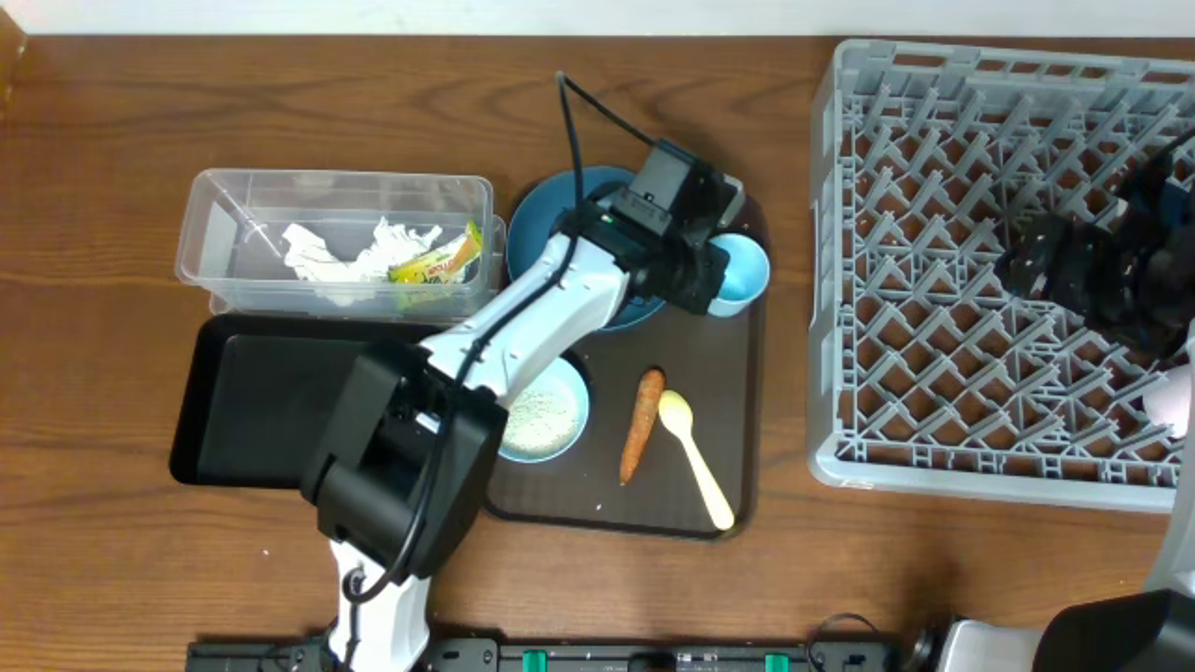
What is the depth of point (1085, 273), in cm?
63.8
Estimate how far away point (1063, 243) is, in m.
0.65
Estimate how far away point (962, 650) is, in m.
0.65
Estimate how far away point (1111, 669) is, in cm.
41.3
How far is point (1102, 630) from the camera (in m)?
0.43
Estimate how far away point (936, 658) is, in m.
0.69
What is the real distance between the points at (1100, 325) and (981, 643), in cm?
25.7
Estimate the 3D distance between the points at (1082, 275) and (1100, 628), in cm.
29.9
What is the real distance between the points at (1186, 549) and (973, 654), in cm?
25.1
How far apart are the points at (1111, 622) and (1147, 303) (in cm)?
25.3
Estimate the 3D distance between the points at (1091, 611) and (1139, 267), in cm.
26.1
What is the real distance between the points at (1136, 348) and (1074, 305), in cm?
7.1
